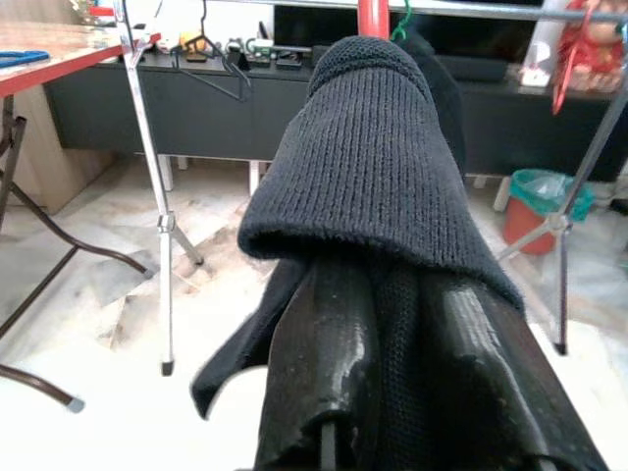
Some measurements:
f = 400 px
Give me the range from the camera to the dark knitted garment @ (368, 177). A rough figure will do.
about 0.07 metres
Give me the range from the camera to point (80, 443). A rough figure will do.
about 0.82 metres
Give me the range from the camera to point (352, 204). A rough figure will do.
about 0.07 metres
